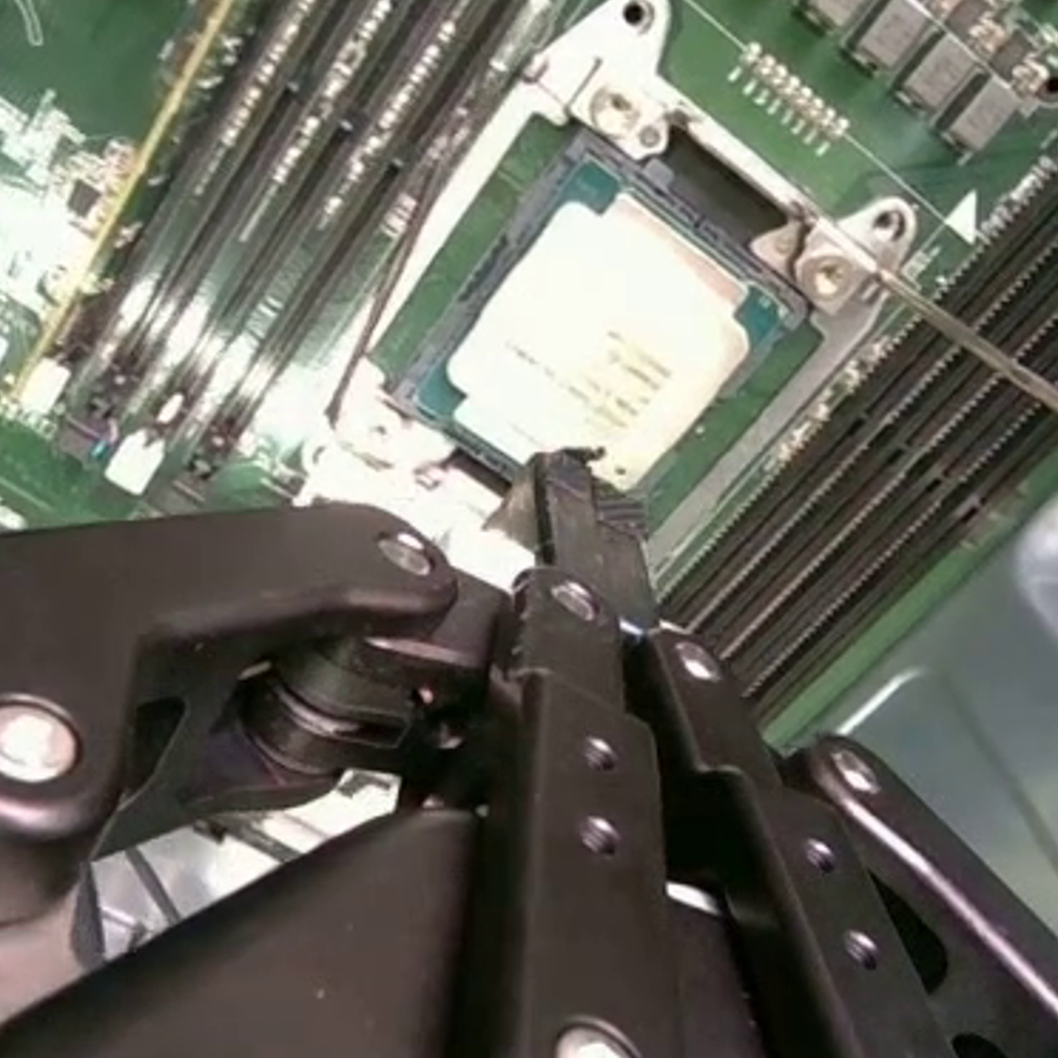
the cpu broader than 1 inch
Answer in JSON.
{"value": true}

